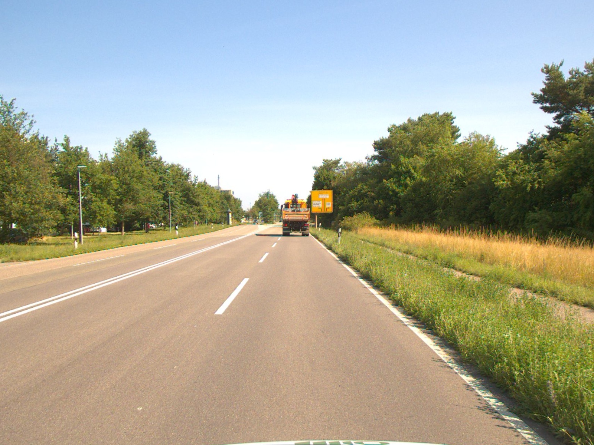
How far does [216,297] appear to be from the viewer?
1163 centimetres

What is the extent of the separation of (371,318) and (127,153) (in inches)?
2666

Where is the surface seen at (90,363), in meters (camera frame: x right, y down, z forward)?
(-2.13, 1.39, 6.25)

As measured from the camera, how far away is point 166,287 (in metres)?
13.2

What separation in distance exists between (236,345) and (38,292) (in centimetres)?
705

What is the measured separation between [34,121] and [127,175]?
2684 centimetres

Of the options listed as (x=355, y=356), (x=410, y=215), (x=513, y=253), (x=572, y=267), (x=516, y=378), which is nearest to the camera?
(x=516, y=378)

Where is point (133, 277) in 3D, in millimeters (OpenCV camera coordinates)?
(-4157, 1340, 15403)

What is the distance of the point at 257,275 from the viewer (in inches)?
644

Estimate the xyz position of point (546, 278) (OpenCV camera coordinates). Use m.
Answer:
(6.13, 1.31, 14.60)

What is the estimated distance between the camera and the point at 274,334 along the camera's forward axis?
8052 mm

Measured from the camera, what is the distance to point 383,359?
668 cm

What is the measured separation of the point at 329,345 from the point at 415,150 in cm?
7297

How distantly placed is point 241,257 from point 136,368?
57.3 ft

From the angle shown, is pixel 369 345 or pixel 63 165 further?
pixel 63 165

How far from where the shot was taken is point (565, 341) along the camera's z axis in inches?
246

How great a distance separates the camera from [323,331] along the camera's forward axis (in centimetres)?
823

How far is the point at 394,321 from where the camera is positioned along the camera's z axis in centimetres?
916

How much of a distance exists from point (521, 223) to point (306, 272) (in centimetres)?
3582

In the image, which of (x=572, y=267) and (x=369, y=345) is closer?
(x=369, y=345)

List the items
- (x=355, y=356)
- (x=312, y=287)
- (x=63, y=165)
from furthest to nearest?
(x=63, y=165)
(x=312, y=287)
(x=355, y=356)

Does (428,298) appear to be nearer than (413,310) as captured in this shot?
Yes

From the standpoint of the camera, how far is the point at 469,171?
5840cm
